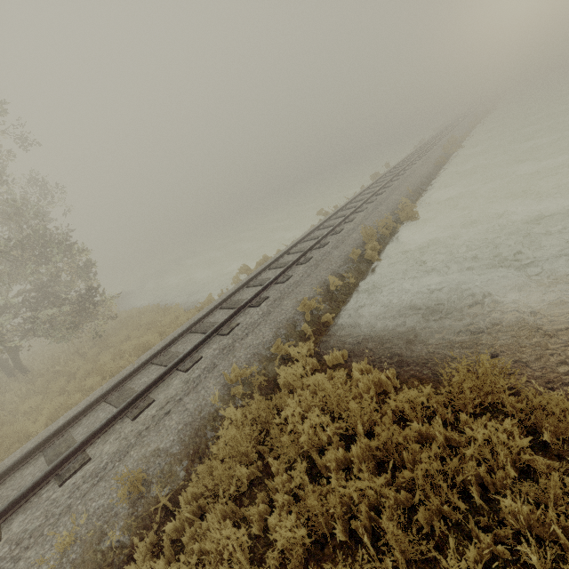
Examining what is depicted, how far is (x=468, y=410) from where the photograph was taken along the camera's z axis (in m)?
3.81

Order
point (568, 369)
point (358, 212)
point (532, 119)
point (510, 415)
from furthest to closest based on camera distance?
point (532, 119) → point (358, 212) → point (568, 369) → point (510, 415)

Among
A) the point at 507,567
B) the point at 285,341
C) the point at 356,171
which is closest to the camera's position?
the point at 507,567

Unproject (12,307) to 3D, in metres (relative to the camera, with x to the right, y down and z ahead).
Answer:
(-11.66, 0.97, 12.21)

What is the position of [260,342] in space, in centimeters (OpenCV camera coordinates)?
(-58, 143, 698)

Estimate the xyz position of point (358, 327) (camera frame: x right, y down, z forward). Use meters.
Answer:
(1.79, 1.04, 6.85)

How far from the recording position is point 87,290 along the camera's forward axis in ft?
42.5

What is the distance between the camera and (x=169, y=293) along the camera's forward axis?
66.4 feet

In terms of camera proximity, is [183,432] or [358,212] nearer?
[183,432]

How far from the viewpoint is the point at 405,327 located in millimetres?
6129

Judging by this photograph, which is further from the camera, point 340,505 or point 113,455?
point 113,455

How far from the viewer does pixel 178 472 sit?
4.70 meters

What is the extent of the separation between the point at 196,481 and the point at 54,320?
38.2 ft

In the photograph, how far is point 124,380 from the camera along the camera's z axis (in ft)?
25.1

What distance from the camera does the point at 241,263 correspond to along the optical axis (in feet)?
65.6

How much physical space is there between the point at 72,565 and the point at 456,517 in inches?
193

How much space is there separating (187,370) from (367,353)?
4212mm

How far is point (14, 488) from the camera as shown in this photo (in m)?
5.53

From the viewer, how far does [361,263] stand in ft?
31.7

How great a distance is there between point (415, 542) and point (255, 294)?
280 inches

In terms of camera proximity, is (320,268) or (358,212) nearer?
(320,268)

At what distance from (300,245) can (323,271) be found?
13.1 ft
